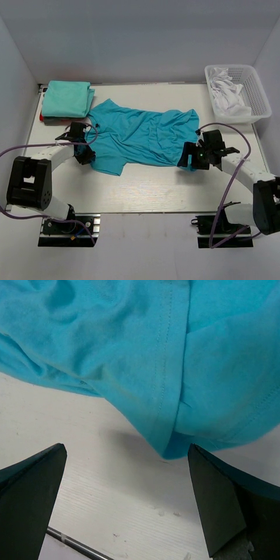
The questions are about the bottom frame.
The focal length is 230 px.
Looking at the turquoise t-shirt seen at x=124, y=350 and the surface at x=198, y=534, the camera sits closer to the turquoise t-shirt seen at x=124, y=350.
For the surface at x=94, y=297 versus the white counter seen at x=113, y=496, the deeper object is the white counter seen at x=113, y=496.
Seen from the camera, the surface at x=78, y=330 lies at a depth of 16.4 cm.
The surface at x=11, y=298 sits 17.4 cm from the camera.
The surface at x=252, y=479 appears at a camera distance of 8.9 cm.
